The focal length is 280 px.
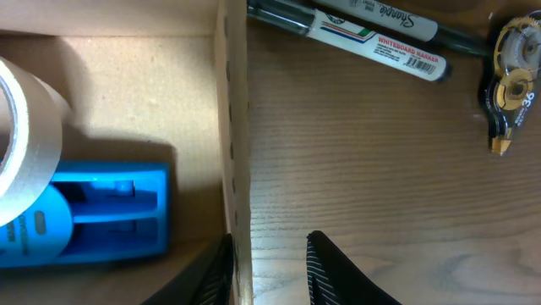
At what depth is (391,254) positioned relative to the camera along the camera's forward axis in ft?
0.740

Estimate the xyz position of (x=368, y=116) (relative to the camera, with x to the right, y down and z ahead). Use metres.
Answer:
(0.069, -0.024, 0.188)

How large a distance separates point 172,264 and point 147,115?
0.091 meters

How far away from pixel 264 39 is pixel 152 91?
7.1cm

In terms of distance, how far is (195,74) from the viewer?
15.8cm

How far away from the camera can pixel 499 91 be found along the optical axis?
190 mm

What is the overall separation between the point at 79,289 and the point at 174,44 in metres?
0.140

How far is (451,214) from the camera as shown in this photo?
0.227 meters

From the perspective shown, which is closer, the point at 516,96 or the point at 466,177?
the point at 516,96

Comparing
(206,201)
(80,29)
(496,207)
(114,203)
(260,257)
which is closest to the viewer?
(80,29)

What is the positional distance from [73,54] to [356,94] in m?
0.167

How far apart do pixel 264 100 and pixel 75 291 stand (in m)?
0.145

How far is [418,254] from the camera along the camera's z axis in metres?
0.232

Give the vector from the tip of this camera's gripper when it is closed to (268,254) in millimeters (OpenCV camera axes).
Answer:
(1, 41, 108)

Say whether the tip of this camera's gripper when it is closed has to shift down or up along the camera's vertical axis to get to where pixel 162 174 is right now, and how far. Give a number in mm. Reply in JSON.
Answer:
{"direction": "up", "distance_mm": 21}

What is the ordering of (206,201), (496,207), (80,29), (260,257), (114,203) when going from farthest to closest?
(496,207) > (260,257) > (206,201) > (114,203) > (80,29)

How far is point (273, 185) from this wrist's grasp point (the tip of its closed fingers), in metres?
0.094

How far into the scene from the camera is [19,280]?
142mm

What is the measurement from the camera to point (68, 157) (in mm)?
156

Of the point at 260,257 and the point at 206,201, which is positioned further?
the point at 260,257

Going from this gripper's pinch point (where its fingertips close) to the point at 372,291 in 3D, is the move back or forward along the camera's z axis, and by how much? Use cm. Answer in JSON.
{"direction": "back", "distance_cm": 3.5}

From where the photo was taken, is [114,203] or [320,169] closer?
[114,203]

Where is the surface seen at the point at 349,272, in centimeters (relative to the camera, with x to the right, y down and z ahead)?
(2.0, 2.9, 6.7)

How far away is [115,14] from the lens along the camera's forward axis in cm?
12.9

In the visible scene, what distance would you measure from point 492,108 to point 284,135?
0.154 m

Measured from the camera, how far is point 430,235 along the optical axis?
8.99 inches

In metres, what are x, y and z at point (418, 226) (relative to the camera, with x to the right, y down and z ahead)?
(0.123, 0.062, 0.223)
